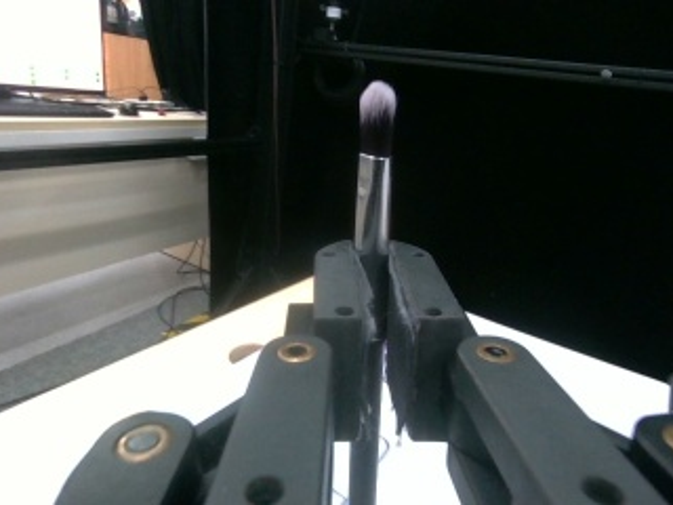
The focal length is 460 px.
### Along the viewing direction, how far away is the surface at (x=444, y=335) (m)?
0.08 m

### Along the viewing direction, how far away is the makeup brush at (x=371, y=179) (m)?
0.10 m

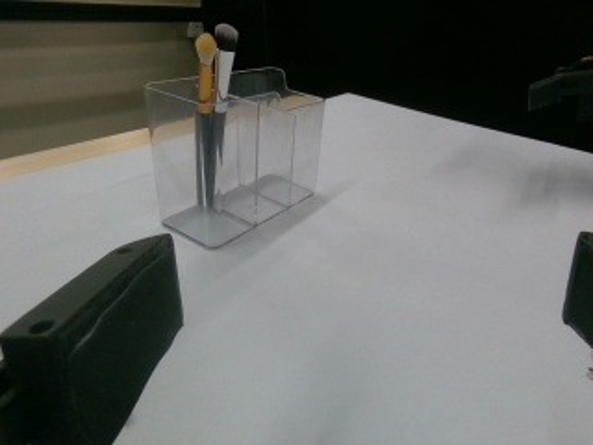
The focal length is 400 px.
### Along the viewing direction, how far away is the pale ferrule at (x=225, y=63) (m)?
0.22 m

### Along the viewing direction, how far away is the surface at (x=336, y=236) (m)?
0.31 m

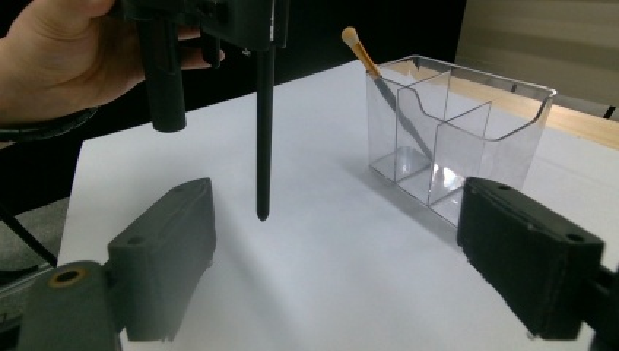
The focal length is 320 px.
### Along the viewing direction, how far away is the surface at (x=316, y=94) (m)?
0.50 m

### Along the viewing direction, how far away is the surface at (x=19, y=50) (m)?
0.18 m

